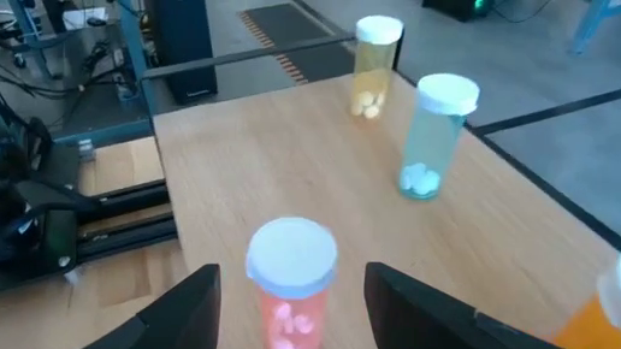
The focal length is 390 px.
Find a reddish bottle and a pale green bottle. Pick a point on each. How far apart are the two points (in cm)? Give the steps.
Reddish bottle: pixel (290, 306), depth ~ 12.4 cm
Pale green bottle: pixel (432, 136), depth ~ 19.1 cm
Offset across the image ~ 10.1 cm
Depth offset = 19.1 - 12.4 = 6.7 cm
Total distance = sqrt(offset across the image**2 + depth offset**2) = sqrt(10.1**2 + 6.7**2) = 12.1 cm
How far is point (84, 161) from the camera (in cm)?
48.4
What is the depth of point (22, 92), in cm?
177.6
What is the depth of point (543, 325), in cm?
15.6
